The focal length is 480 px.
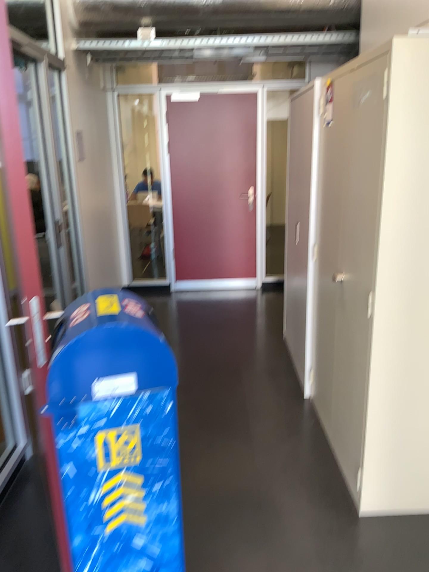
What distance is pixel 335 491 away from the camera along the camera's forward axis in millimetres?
2254

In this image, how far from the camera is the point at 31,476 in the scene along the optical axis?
7.93 feet

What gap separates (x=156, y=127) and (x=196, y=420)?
2337mm

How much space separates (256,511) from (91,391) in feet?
3.83

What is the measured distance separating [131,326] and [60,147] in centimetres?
239

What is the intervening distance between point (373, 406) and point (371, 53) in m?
1.35

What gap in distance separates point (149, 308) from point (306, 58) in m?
2.69

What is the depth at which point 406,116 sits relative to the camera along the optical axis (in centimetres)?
159

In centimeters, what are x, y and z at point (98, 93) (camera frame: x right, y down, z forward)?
(-101, -162, 416)

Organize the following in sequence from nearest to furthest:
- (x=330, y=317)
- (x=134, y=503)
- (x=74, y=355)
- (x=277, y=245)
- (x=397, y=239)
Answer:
(x=74, y=355), (x=134, y=503), (x=397, y=239), (x=330, y=317), (x=277, y=245)

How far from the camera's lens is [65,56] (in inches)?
140

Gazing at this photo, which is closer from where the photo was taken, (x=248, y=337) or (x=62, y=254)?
(x=62, y=254)

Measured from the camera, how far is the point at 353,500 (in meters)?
2.07

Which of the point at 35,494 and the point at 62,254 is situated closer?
the point at 35,494

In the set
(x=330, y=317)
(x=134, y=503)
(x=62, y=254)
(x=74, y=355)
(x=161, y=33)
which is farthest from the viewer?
(x=161, y=33)

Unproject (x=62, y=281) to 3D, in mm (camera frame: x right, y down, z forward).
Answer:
(-1062, 13, 3348)

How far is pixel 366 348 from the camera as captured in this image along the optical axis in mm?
1895

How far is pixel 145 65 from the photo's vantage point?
414 centimetres

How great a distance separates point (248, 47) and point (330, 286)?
7.27 ft

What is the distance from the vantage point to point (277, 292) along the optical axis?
4027 millimetres

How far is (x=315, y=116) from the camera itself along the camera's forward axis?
2518mm

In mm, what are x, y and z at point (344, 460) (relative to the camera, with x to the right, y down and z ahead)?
(592, 820, 2160)

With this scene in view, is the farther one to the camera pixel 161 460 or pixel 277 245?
pixel 277 245
